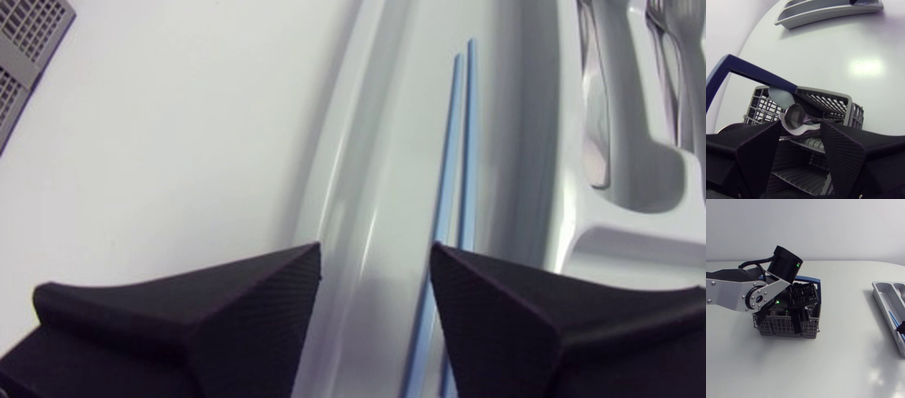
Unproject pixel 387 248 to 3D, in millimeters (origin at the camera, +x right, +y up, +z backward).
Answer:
(15, -21, -159)

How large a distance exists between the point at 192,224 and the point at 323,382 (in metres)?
0.095

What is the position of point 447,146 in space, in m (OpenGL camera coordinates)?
(0.043, 0.024, -0.168)

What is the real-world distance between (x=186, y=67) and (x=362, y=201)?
13.6 cm

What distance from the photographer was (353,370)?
0.479 feet

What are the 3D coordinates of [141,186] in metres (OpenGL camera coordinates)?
(-0.114, 0.004, -0.181)

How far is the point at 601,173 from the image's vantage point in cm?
15.8

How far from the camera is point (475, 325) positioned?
0.296ft

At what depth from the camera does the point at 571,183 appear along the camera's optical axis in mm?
114

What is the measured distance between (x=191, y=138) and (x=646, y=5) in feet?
1.005

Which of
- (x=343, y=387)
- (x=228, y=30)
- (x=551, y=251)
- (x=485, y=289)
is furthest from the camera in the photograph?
(x=228, y=30)

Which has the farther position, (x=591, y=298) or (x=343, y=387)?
(x=343, y=387)

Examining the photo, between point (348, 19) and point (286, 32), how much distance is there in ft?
0.119

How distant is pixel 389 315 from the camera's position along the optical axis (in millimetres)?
151

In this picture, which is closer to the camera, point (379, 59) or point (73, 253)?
point (379, 59)

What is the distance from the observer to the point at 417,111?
0.175 meters

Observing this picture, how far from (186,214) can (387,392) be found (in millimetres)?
124

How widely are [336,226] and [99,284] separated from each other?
0.141 metres

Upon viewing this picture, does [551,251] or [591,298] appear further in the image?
[551,251]

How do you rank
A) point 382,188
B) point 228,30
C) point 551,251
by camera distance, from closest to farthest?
1. point 551,251
2. point 382,188
3. point 228,30

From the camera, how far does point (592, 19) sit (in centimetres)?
17.8

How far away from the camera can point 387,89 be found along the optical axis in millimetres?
172

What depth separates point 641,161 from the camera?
14.0cm
